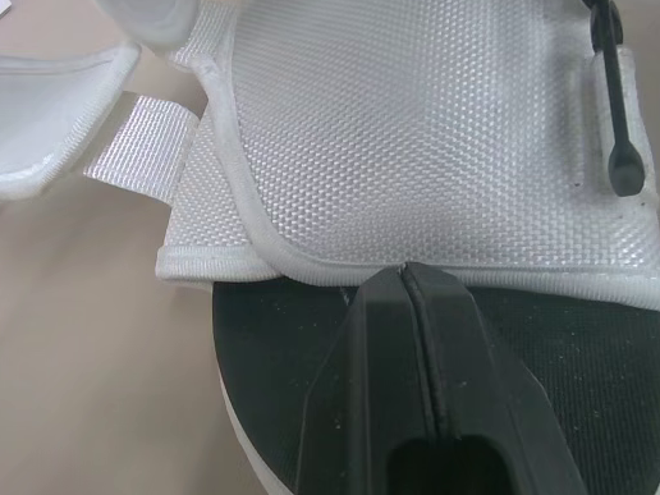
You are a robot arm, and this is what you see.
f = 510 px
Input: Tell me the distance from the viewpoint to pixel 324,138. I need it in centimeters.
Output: 12 cm
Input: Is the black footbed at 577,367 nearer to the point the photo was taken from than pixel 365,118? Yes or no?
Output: Yes
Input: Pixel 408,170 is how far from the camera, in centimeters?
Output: 11 cm
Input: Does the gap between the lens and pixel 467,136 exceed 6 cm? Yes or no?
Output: Yes
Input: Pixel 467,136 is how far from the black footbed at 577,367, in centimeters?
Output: 5 cm
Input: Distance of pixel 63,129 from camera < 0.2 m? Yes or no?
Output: Yes
